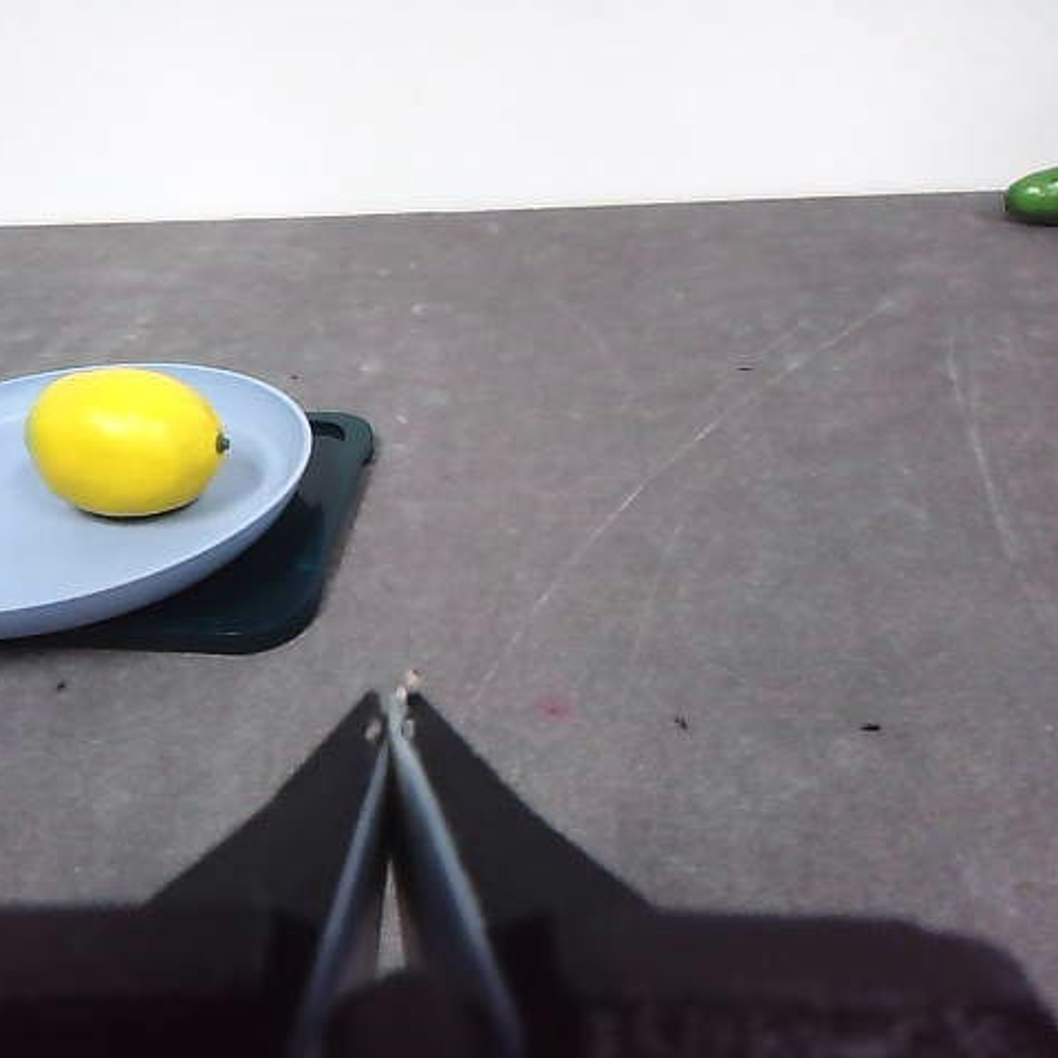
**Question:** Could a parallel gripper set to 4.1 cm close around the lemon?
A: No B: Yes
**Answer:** A: No

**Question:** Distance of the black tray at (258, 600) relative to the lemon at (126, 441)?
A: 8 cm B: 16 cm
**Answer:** A: 8 cm

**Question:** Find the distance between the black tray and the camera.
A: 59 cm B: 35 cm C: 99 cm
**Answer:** B: 35 cm

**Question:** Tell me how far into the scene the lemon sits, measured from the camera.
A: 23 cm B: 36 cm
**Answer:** B: 36 cm

